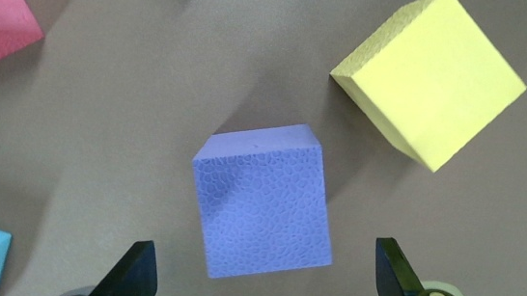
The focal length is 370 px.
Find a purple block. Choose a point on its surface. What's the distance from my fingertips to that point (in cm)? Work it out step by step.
Where the fingertips would meet: at (266, 245), depth ≈ 16.4 cm
Purple block: at (260, 180), depth ≈ 17.5 cm
Ahead = object depth − fingertip depth = 17.5 − 16.4 = 1.1 cm
Right of the fingertips ≈ -0.4 cm
Down from the fingertips ≈ -2.6 cm
Distance = √(ahead² + right² + down²) = √(1.1² + (-0.4)² + (-2.6)²) = 2.9 cm
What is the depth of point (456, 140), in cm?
17.4
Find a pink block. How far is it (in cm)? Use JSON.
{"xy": [9, 25], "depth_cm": 18.9}
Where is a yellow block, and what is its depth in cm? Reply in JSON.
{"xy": [429, 78], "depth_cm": 17.0}
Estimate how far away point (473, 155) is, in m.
0.24
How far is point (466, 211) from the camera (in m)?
0.24
